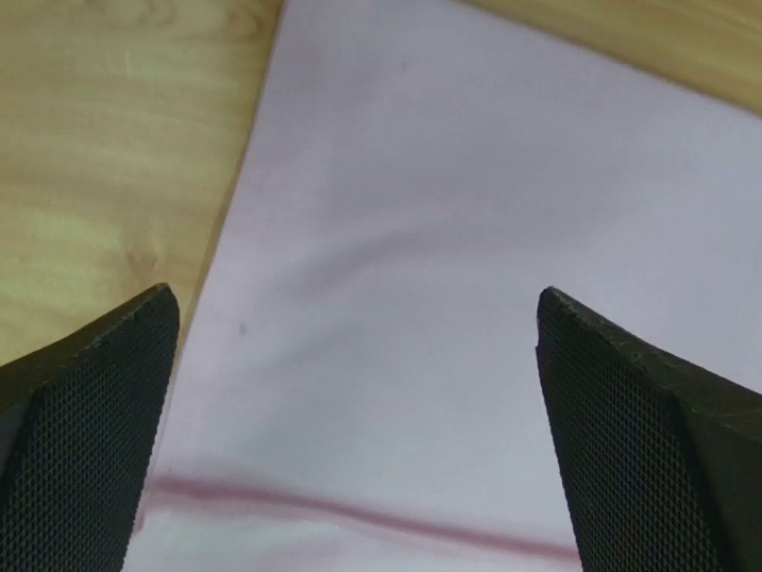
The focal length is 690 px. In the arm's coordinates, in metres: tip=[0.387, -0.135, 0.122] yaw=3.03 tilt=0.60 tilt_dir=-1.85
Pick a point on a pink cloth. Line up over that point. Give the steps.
Pink cloth: pixel (479, 167)
Where the gripper would land: (325, 184)
Error right in the picture ≈ 0.057 m
Error up in the picture ≈ 0.005 m
Picture right, in the arm's axes = (cos(yaw), sin(yaw)) = (cos(3.03), sin(3.03)) = (-0.994, 0.111)
Picture up, in the arm's axes = (-sin(yaw), cos(yaw)) = (-0.111, -0.994)
Move = error right × picture right + error up × picture up = 0.057 × (-0.994, 0.111) + 0.005 × (-0.111, -0.994) = (-0.057, 0.001) m
Target = tip + move = (0.387, -0.135) + (-0.057, 0.001) = (0.330, -0.134) m
Length of the move = √((-0.057)² + 0.001²) = 0.057 m
Lined up to begin with (within 0.02 m)? 0.057 ≥ 0.02, so no
